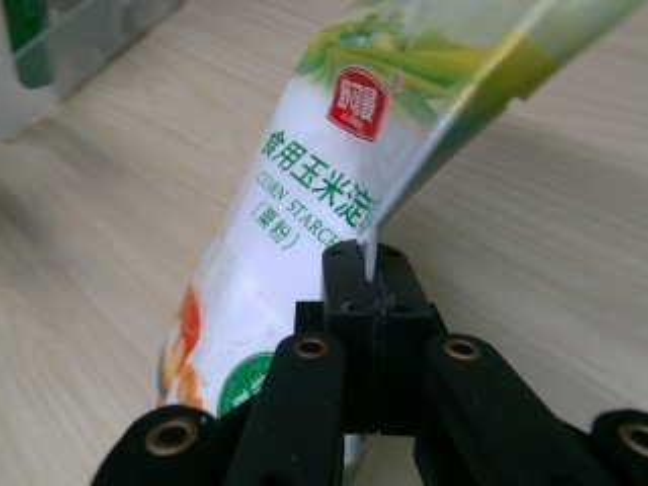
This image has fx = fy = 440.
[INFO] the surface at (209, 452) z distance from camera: 5.3cm
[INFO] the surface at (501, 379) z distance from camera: 6.3cm
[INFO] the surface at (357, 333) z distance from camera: 7.7cm
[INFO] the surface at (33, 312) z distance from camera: 25.9cm
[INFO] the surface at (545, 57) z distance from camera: 7.6cm
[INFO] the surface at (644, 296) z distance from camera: 19.0cm
